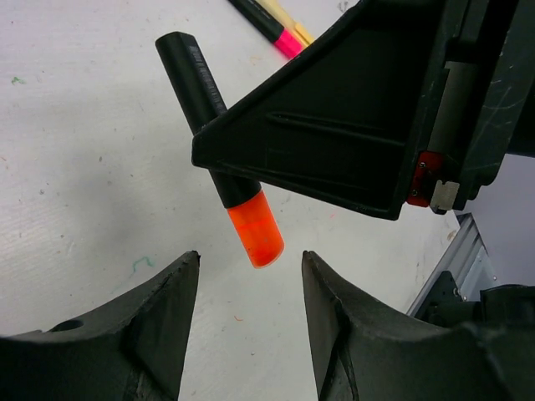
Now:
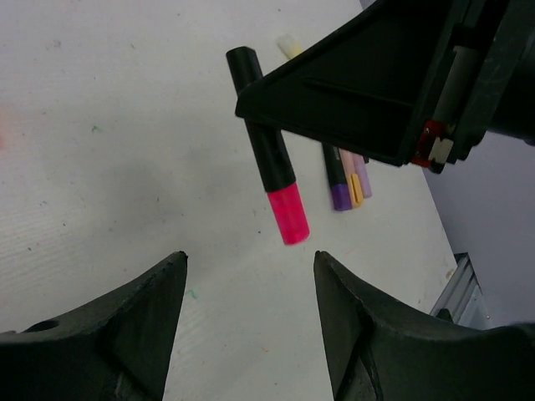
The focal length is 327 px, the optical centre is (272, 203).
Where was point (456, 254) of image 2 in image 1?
[459, 215]
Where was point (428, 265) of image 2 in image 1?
[427, 226]
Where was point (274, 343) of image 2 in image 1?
[249, 312]
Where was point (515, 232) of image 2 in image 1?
[521, 187]
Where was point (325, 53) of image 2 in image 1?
moved
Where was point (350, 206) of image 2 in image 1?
hidden
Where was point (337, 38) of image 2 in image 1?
moved
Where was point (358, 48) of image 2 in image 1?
moved
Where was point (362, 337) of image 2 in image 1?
on the gripper
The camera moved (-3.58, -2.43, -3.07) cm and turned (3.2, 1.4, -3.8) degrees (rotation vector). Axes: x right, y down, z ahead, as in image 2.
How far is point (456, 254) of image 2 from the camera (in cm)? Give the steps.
In image 1: (459, 215)
Lens distortion: small
Without the rotation = (459, 215) rotated by (-3.2, -1.4, 3.8) degrees = (448, 245)
Shift in y = 245 − 254 = -9 px, too small to triangulate
Depth ≈ 70.7 cm
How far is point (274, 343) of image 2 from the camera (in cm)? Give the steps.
In image 1: (249, 312)
Lens distortion: small
Without the rotation = (249, 312) rotated by (-3.2, -1.4, 3.8) degrees = (232, 331)
Shift in x = 232 − 274 = -42 px
Pixels from centre = 232 − 272 = -40 px
Depth = (focal length × move right − pixels from centre × move ahead) ÷ shift = (327 × (-3.58) − (-40) × (-3.07)) ÷ (-42) = (-1170.66 − 122.8) ÷ (-42) = -1293.46 ÷ (-42) = 30.8 cm
